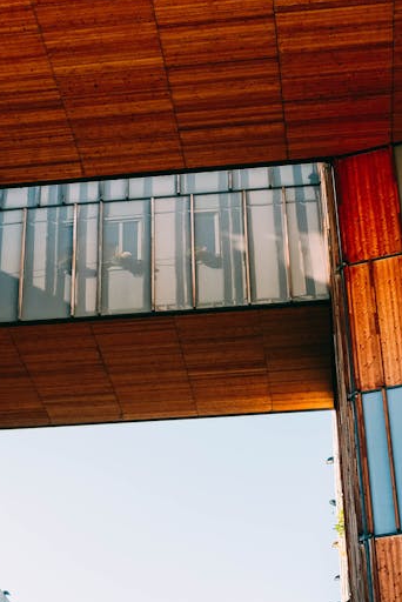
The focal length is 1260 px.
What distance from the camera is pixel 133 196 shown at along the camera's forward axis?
24.7 m

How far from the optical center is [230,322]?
23557mm

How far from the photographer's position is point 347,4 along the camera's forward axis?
58.4 ft

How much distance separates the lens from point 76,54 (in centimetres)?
1847

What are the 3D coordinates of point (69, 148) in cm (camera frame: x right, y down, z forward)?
(-215, -250, 2060)

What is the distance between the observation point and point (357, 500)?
63.5ft

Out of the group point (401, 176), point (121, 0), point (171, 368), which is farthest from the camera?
point (171, 368)

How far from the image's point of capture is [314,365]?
998 inches

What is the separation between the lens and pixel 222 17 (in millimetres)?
17914

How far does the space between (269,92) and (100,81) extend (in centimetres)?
262

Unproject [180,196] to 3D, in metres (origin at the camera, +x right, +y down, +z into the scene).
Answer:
(-0.40, -2.03, 24.61)

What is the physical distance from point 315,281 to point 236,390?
4445mm

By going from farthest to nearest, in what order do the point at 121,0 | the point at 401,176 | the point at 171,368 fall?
the point at 171,368 → the point at 401,176 → the point at 121,0

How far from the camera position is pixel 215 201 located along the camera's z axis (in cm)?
2437

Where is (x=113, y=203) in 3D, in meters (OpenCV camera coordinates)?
(-1.71, -1.90, 24.61)

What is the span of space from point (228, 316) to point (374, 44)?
6.57m

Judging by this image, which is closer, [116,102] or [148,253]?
[116,102]

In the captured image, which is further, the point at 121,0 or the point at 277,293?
the point at 277,293

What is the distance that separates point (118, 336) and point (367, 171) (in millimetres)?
5990

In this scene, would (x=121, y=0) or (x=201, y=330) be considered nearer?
(x=121, y=0)

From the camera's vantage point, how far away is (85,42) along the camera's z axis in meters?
18.3

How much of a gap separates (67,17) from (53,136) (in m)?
2.87

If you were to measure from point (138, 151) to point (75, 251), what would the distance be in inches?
156
